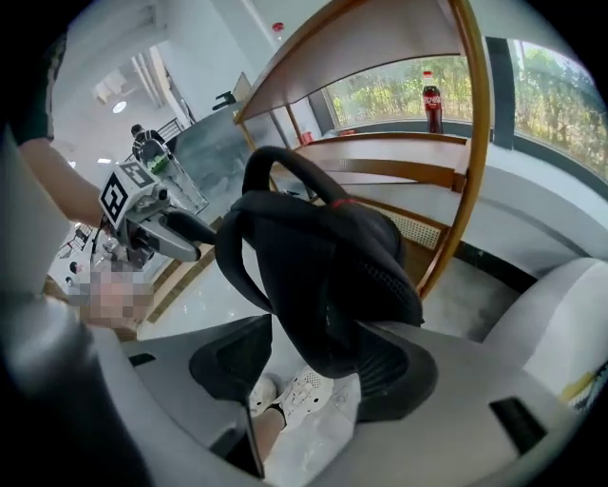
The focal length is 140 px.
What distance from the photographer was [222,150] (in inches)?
63.00

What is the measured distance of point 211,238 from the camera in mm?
231

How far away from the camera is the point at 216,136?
4.792 feet

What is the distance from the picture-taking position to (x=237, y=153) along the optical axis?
66.93 inches

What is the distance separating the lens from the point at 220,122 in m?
1.38

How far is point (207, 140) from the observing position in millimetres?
1442

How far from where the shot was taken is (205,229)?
0.744 ft

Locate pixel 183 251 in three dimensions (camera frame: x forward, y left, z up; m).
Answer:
(0.155, 0.157, -0.010)

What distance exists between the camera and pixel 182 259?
15.9 cm

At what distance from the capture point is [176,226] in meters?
0.20

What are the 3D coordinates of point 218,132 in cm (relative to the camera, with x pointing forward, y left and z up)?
(144.4, 113.4, 146.4)
